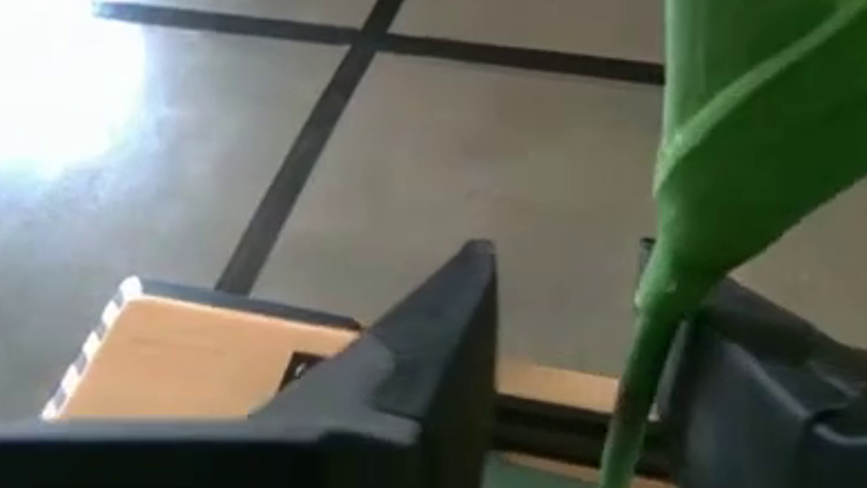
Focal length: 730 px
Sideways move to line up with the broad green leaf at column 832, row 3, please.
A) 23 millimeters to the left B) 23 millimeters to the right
B
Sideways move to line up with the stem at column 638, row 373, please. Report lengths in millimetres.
8 millimeters to the right
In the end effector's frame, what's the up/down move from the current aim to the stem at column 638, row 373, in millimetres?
6 millimeters down
